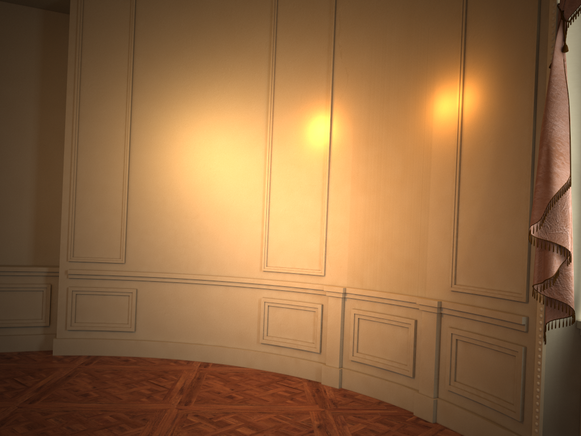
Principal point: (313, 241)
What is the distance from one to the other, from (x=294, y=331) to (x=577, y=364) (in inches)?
100

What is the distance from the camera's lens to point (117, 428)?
10.8 ft

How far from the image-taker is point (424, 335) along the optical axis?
3776 mm

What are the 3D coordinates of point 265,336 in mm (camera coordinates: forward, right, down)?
(4938, -470, 933)

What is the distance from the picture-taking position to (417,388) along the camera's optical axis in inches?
153

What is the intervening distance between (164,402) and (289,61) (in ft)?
10.8

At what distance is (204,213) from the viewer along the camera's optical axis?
5.20 metres

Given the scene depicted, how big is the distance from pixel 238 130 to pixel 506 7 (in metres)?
2.76

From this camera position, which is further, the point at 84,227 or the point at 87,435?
the point at 84,227

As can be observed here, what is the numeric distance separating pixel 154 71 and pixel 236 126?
1.09m

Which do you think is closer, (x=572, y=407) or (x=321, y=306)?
(x=572, y=407)

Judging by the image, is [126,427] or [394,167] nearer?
[126,427]

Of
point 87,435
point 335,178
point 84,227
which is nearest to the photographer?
point 87,435

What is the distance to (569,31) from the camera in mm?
2926

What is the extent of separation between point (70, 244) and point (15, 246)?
0.81 metres

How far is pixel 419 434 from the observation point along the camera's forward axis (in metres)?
3.43

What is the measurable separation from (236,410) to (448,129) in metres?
2.61

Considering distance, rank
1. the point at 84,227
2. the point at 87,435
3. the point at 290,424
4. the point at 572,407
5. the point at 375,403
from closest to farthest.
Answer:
1. the point at 572,407
2. the point at 87,435
3. the point at 290,424
4. the point at 375,403
5. the point at 84,227

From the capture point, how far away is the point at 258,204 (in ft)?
16.5

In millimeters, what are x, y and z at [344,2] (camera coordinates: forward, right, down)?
(4564, 281, -2164)

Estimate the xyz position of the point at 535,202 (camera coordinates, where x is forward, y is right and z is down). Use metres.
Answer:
(2.74, 1.21, -0.21)

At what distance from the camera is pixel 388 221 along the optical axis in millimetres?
4174

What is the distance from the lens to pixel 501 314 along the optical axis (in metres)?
3.14
